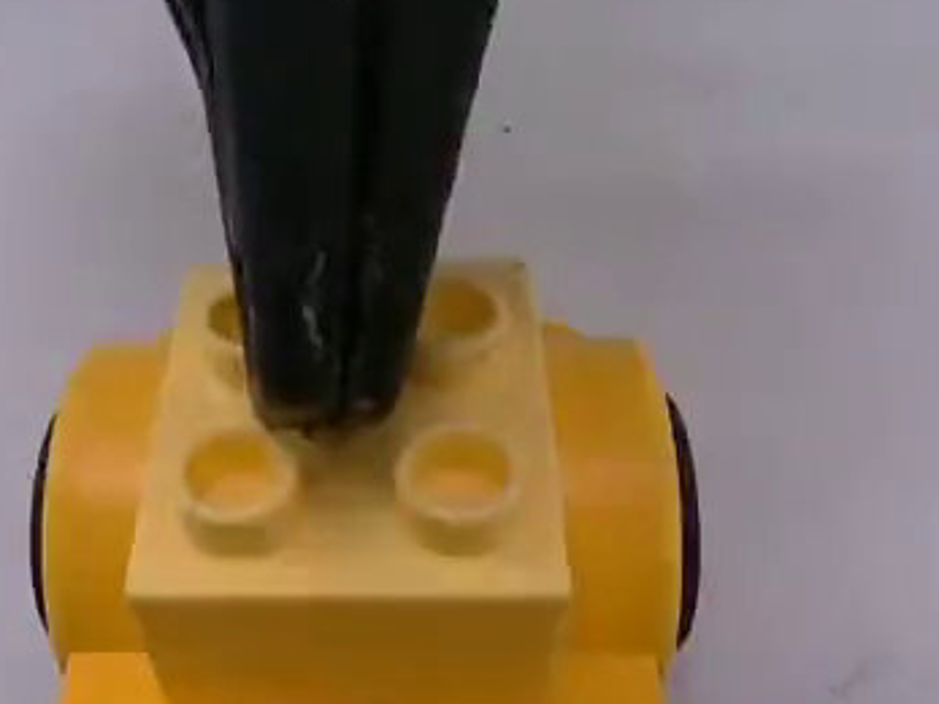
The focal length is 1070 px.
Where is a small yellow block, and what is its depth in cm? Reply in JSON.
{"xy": [380, 569], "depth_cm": 7.5}
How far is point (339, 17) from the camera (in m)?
0.063
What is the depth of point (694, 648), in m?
0.113
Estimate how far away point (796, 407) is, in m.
0.133
